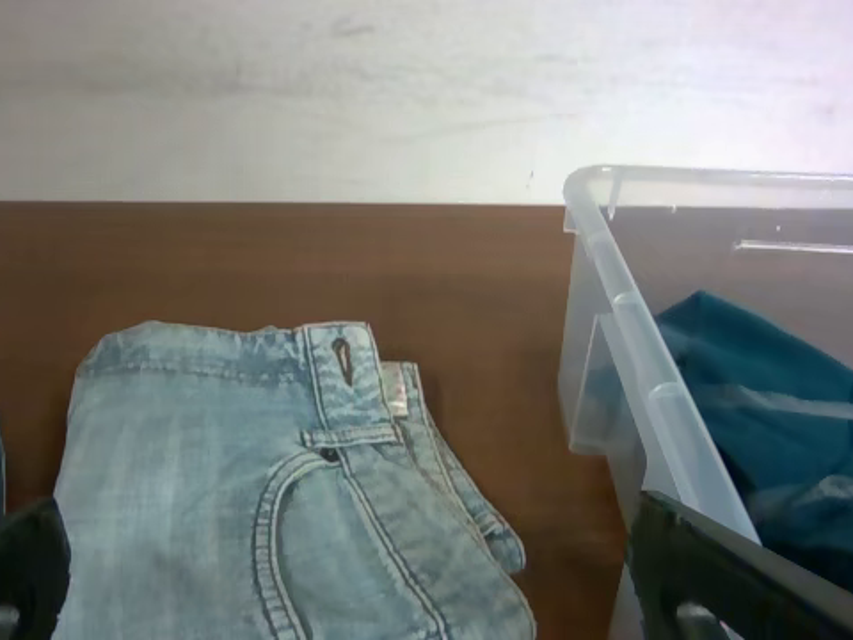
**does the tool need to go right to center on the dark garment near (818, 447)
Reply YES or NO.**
YES

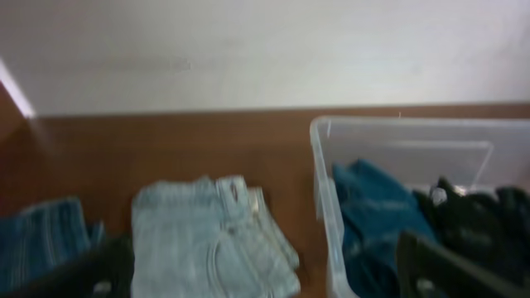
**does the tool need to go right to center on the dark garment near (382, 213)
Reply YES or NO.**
YES

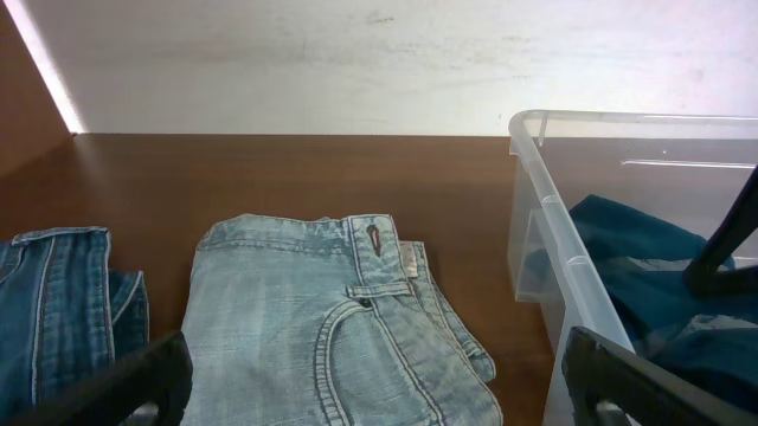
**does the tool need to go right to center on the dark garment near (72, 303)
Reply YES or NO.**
NO

